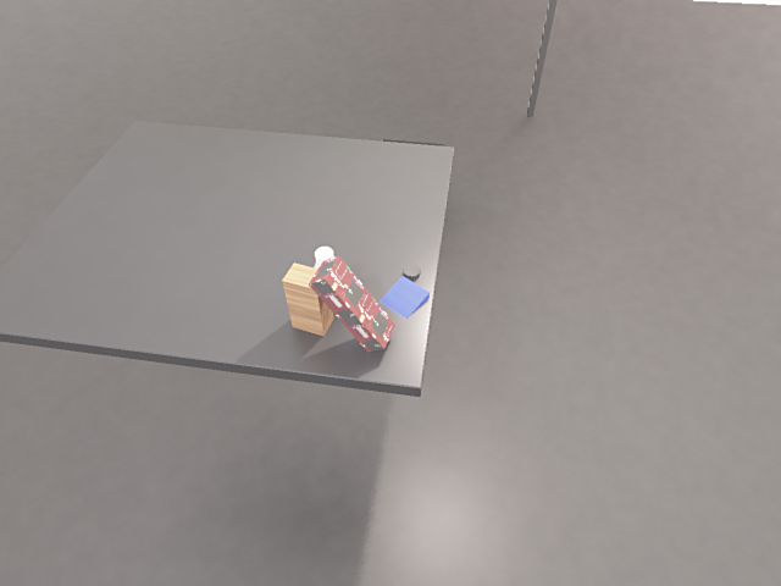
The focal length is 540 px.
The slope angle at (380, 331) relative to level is 55°.
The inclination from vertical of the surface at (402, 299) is 78°.
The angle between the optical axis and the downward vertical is 42°.
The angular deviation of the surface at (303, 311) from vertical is 0°.
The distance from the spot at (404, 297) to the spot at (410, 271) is 64 millimeters.
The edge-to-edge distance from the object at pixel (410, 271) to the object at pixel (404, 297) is 10 millimeters.
